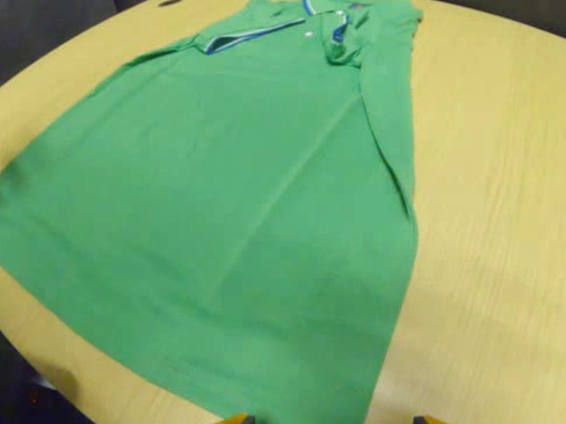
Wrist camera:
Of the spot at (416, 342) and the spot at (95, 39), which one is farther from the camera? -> spot at (95, 39)
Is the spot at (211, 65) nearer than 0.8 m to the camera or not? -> yes
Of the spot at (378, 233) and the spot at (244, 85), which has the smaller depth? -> spot at (378, 233)
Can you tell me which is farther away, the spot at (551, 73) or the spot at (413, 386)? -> spot at (551, 73)
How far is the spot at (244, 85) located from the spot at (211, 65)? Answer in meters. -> 0.069
